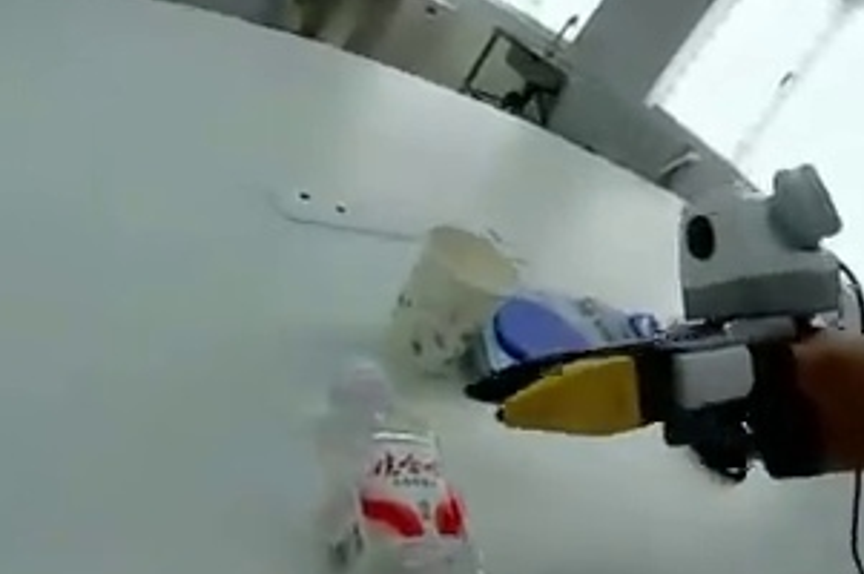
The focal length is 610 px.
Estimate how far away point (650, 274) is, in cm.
88.6
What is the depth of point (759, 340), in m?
0.230
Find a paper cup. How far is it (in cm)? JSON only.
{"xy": [460, 282], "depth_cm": 34.5}
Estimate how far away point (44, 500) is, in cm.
20.2
